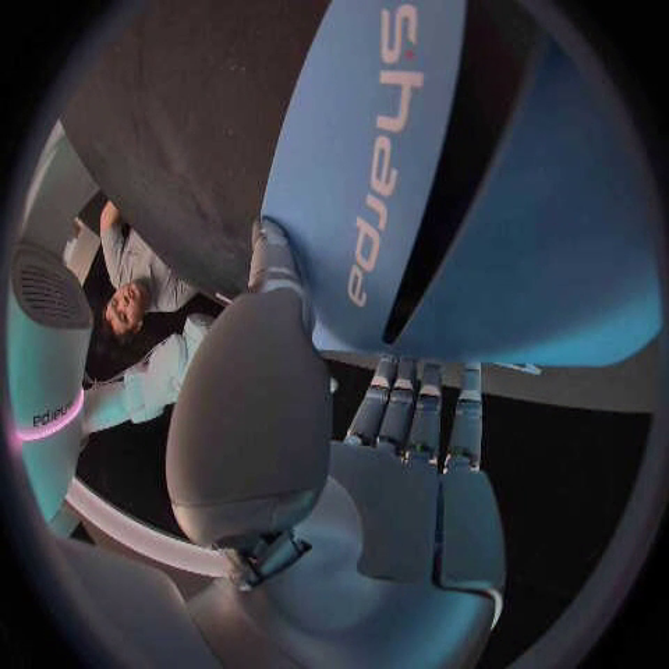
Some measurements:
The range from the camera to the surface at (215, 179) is 3in.
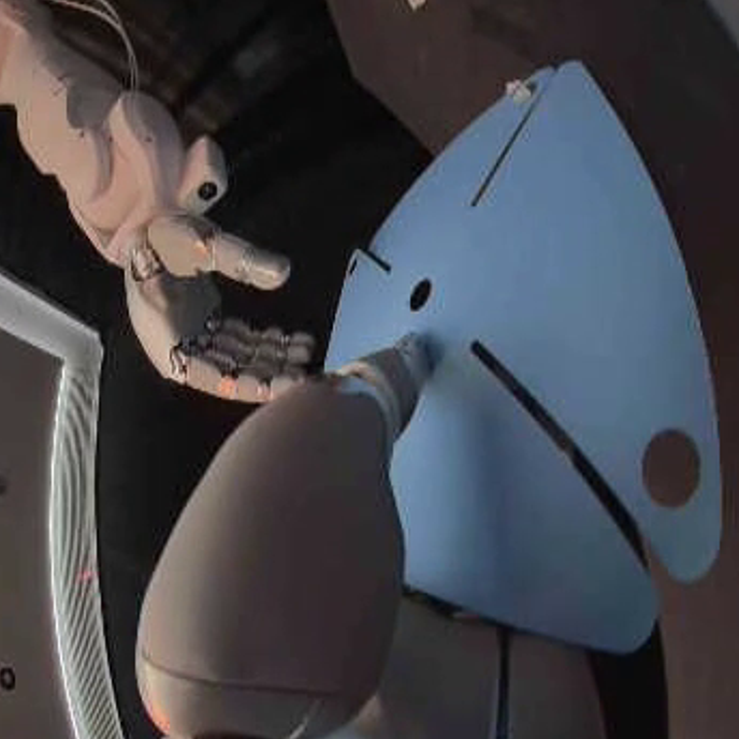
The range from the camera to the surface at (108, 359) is 40in.
